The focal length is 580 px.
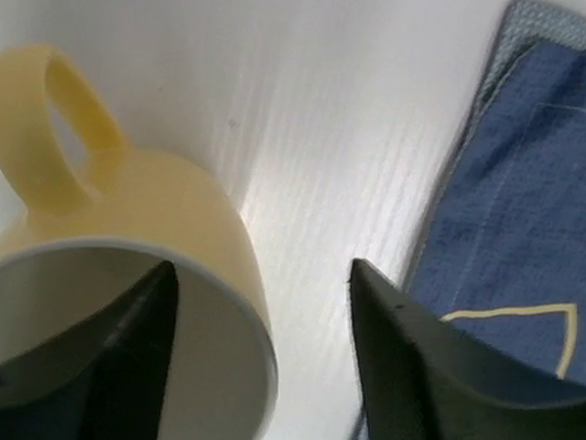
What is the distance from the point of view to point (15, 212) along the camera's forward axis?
214mm

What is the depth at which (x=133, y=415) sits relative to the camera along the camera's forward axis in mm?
96

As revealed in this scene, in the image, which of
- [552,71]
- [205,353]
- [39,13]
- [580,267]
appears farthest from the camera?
[580,267]

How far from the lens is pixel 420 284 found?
244mm

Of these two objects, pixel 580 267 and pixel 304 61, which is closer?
pixel 304 61

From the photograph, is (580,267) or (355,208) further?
(580,267)

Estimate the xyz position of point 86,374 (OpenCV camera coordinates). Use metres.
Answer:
(-0.028, 0.021, 0.077)

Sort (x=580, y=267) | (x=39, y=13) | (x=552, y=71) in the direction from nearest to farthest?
(x=39, y=13)
(x=552, y=71)
(x=580, y=267)

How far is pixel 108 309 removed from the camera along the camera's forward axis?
0.105 m

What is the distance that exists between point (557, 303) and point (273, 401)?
0.557ft

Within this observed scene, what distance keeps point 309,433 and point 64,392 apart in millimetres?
224

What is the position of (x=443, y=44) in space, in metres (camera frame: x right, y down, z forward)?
(0.055, -0.064, 0.209)

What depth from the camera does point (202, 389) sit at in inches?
6.32

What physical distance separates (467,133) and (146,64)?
0.123 metres

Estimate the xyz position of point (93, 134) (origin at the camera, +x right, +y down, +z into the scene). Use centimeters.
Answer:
(-6.4, -2.8, 18.1)

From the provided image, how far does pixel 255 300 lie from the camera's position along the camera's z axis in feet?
0.450

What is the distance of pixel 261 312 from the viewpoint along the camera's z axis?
0.442ft

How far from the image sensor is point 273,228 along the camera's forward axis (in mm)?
230

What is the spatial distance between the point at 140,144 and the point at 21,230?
0.093 m

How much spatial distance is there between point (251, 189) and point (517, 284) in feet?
0.400

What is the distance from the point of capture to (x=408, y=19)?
204 mm

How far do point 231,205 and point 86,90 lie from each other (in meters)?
0.071
